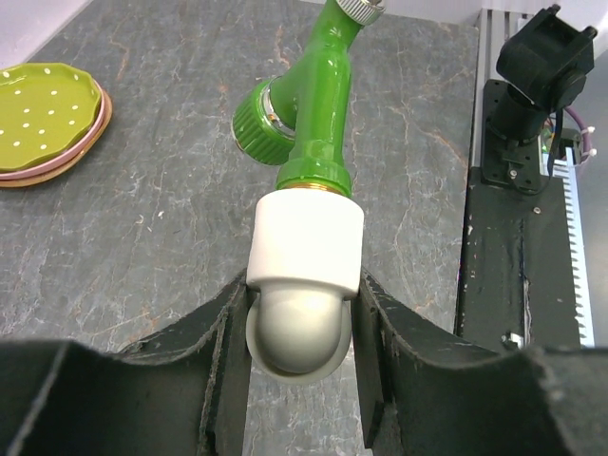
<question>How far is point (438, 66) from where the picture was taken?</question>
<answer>Somewhere near 58.5 centimetres.</answer>
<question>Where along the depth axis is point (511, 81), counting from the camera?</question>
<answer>42.3 centimetres.</answer>
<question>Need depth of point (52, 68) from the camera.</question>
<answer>Looks like 51.7 centimetres.</answer>
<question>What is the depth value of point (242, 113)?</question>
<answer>It's about 18.0 centimetres away.</answer>
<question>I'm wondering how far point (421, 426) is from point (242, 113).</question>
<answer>Roughly 17.2 centimetres in a straight line.</answer>
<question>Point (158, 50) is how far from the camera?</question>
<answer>Roughly 61.1 centimetres.</answer>
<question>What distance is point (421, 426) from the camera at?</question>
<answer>It's 3.0 centimetres away.</answer>
